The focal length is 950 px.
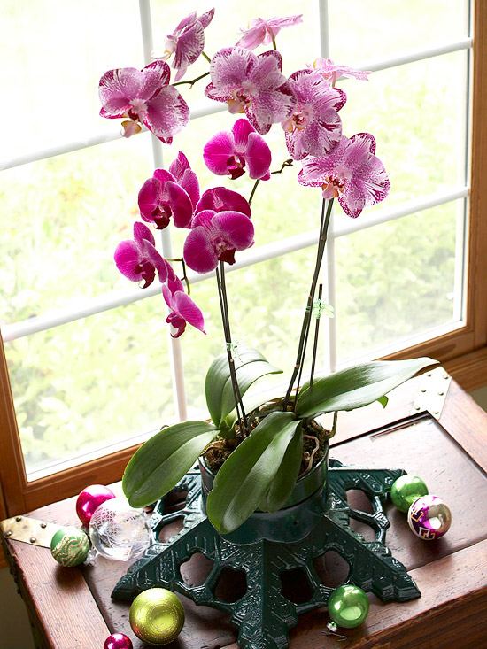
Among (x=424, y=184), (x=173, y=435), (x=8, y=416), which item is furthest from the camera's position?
(x=424, y=184)

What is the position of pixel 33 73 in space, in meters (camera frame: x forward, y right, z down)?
(1.35, -0.30, -0.35)

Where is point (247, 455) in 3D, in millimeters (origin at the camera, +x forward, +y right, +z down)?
(1049, 4, 144)

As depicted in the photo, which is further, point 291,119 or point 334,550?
point 334,550

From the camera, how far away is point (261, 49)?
143cm

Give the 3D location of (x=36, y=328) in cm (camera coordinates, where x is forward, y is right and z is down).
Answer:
(140, -30, 1)

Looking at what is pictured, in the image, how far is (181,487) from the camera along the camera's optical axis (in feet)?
4.17

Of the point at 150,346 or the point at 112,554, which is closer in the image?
the point at 112,554

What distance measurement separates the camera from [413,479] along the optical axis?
48.5 inches

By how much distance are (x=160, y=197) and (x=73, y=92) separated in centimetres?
54

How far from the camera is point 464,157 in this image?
1634mm

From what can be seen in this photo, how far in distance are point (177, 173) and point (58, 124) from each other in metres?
0.49

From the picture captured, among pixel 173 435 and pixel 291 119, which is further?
pixel 173 435

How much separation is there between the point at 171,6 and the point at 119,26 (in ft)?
0.25

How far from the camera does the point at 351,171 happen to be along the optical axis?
0.92m

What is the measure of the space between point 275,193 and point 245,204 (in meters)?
0.90

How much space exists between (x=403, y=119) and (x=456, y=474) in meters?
0.69

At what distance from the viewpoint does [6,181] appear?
1.36 metres

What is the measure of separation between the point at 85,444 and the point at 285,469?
707 millimetres

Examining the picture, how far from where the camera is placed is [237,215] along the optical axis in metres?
0.91

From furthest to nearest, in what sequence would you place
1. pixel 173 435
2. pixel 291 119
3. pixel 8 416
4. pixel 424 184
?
1. pixel 424 184
2. pixel 8 416
3. pixel 173 435
4. pixel 291 119

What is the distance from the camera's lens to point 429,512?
117 cm

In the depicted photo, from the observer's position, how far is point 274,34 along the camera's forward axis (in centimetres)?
92
